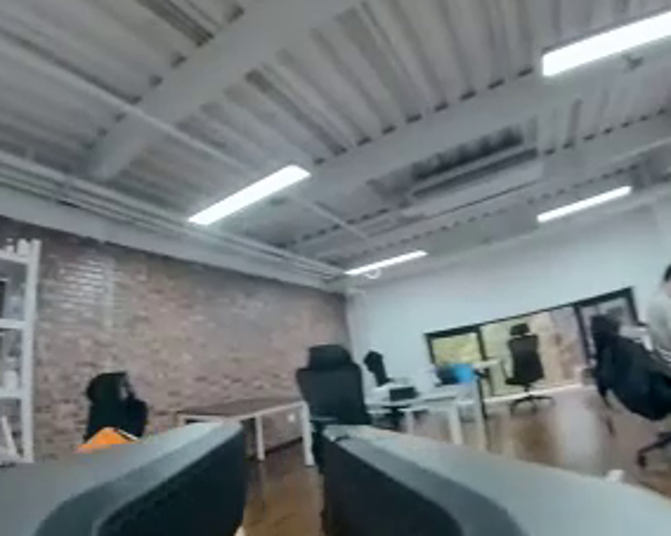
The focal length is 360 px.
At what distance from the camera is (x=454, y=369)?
291.9 cm

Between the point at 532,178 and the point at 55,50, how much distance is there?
4.250 metres

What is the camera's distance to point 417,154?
291.3 cm

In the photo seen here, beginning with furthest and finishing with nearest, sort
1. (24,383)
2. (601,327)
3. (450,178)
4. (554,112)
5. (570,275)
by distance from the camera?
(570,275), (450,178), (554,112), (601,327), (24,383)

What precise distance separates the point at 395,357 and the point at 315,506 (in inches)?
118.58

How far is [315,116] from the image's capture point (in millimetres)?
2653

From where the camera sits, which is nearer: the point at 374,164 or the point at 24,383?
the point at 24,383

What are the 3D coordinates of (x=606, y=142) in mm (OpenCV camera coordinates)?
(3023, -1326, 3464)

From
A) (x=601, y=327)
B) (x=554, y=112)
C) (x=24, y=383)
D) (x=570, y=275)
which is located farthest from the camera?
(x=570, y=275)

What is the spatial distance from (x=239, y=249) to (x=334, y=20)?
9.714 ft

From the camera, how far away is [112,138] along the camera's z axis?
223.2 centimetres

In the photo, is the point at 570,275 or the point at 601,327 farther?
the point at 570,275

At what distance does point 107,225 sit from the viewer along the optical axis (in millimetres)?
2893

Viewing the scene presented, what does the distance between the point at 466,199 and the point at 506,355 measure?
2.514 meters

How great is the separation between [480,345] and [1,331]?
18.316 feet

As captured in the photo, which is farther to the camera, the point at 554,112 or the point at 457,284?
the point at 457,284

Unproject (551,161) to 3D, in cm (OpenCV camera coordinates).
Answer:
(247.7, -116.8, 377.7)

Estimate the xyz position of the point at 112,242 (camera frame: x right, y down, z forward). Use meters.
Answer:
(-2.138, -0.241, 3.041)

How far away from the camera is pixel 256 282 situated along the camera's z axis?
4.934m

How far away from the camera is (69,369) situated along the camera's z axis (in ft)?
8.063

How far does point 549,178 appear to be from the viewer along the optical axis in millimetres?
3794

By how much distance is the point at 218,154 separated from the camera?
8.781 ft

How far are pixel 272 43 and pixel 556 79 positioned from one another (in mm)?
2150
